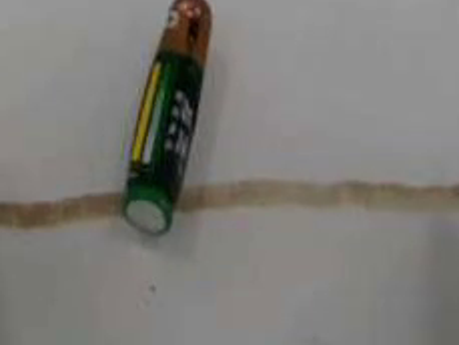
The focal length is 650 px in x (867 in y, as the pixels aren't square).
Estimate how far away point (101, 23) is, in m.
0.153
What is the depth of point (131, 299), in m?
0.120
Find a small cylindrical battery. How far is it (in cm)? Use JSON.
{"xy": [169, 115], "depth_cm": 12.7}
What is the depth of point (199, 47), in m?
0.136
